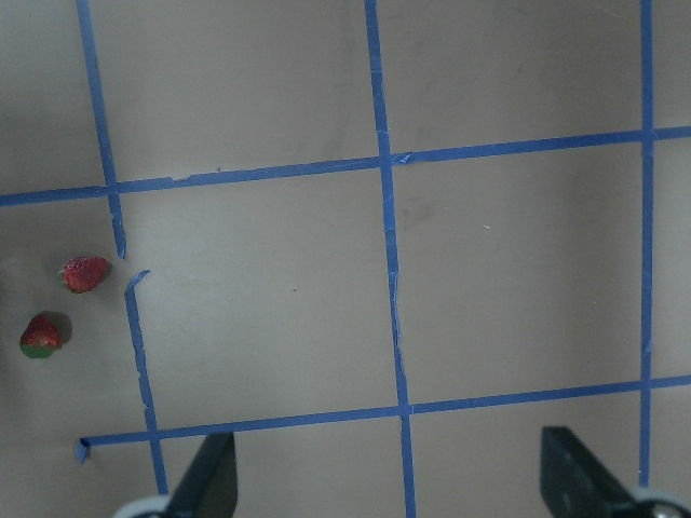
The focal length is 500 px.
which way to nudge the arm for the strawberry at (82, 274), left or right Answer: left
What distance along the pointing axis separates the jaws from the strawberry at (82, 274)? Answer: 273mm
